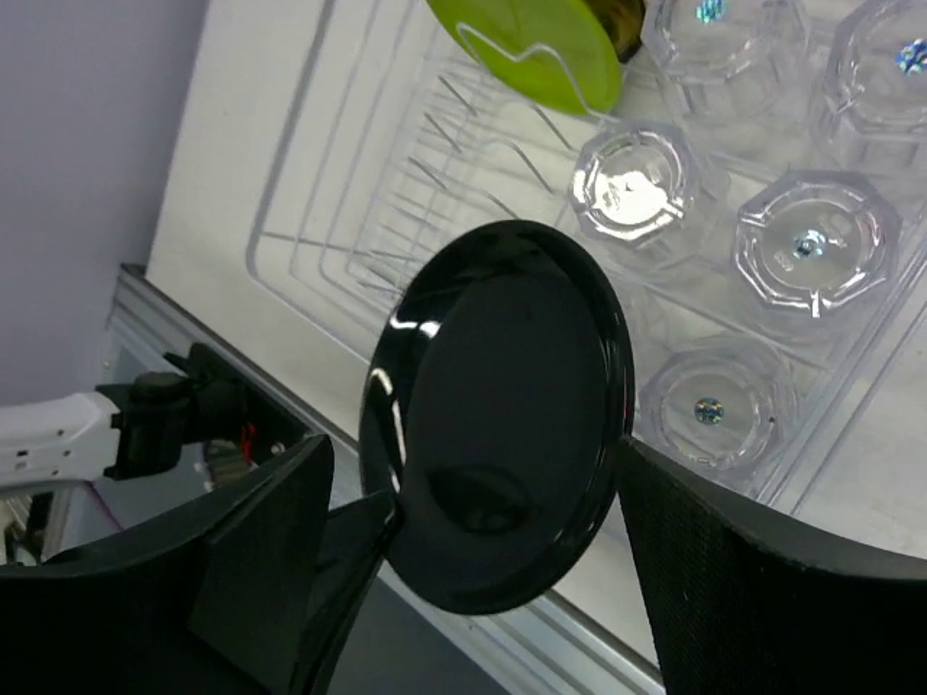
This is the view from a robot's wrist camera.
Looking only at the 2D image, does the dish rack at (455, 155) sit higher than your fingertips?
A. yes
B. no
A
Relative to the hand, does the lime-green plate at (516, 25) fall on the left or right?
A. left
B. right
B
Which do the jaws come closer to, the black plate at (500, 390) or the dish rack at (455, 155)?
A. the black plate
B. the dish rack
A
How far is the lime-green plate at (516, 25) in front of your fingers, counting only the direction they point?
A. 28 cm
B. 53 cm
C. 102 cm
A
